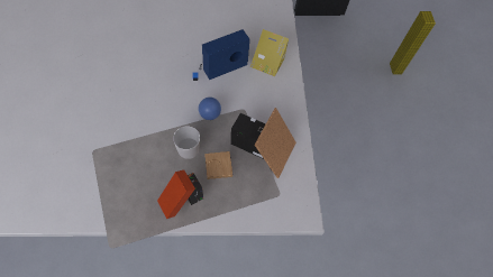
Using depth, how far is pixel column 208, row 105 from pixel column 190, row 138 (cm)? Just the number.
10.5
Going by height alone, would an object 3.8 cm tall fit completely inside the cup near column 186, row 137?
yes
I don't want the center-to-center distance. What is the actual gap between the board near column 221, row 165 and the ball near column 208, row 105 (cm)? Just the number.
10.1
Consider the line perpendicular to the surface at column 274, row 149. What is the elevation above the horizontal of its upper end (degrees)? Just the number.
32
